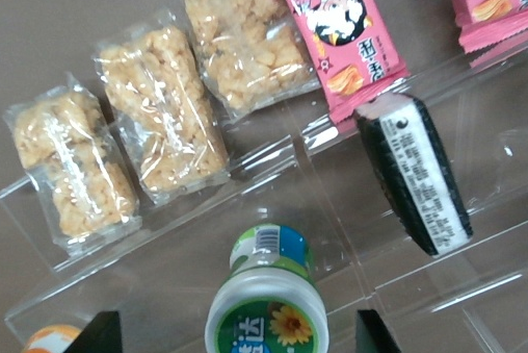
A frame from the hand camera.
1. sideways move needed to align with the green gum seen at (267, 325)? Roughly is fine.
10 millimeters to the right.
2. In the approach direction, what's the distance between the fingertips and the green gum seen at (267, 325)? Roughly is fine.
17 millimeters.
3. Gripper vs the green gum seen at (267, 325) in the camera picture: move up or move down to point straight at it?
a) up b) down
b
